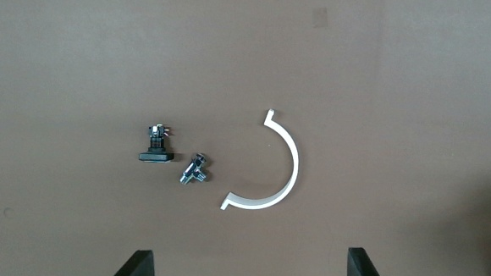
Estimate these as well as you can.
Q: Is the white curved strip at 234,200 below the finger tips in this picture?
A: No.
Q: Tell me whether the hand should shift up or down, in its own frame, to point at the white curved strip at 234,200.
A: You'd move down.
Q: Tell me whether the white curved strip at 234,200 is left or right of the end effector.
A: I'm going with left.
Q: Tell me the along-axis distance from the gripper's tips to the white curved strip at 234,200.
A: Close to 404 millimetres.
